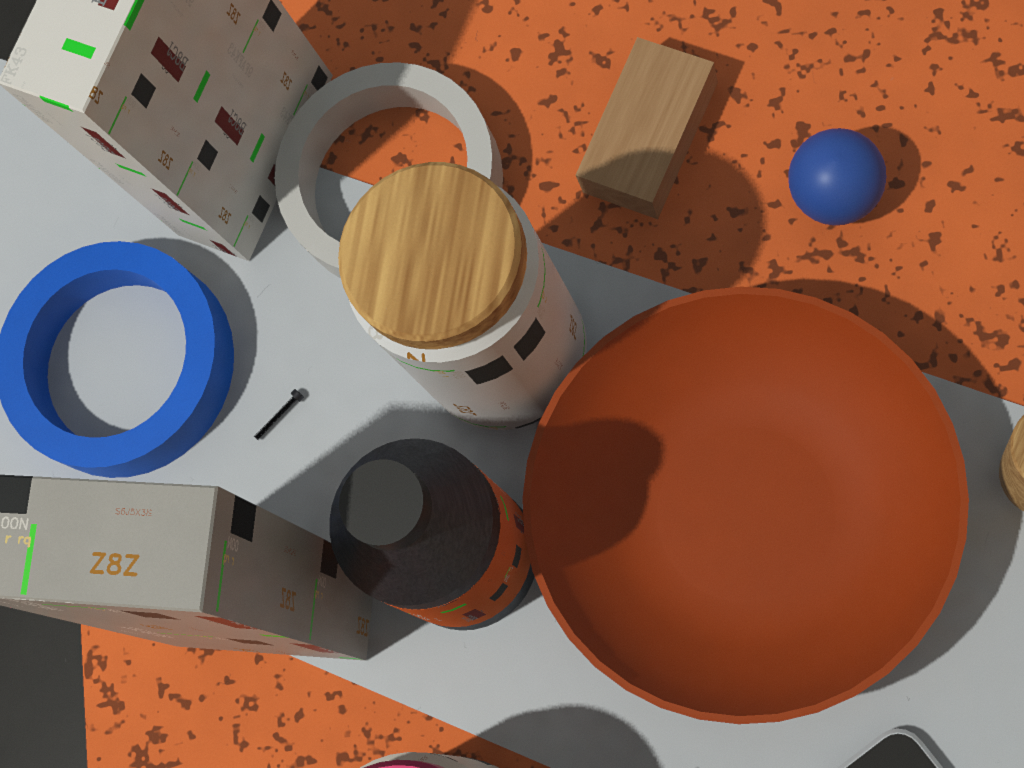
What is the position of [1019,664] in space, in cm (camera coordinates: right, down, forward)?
(19.7, 10.9, 65.2)

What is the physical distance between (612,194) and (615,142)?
22 mm

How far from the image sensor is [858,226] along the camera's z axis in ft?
2.321

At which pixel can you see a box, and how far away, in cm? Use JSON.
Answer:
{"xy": [176, 567], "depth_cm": 52.9}

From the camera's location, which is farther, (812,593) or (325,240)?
(325,240)

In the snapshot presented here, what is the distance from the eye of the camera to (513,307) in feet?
1.954

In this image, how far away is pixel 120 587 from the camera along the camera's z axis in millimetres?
531

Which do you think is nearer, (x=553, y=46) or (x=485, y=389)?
(x=485, y=389)

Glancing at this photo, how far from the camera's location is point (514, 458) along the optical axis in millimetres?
711

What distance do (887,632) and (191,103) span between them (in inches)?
13.34

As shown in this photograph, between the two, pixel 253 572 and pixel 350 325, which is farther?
pixel 350 325

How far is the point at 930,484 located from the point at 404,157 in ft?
0.900

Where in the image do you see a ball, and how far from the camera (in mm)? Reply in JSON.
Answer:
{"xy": [837, 176], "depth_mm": 674}

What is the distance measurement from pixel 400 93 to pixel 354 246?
17.1 cm

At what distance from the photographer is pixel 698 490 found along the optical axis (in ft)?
2.258

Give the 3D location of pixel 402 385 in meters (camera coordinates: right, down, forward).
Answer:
(-0.047, 0.001, 0.728)

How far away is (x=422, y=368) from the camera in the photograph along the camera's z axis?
0.613 metres

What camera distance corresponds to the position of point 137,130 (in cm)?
63.0

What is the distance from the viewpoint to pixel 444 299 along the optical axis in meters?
0.583
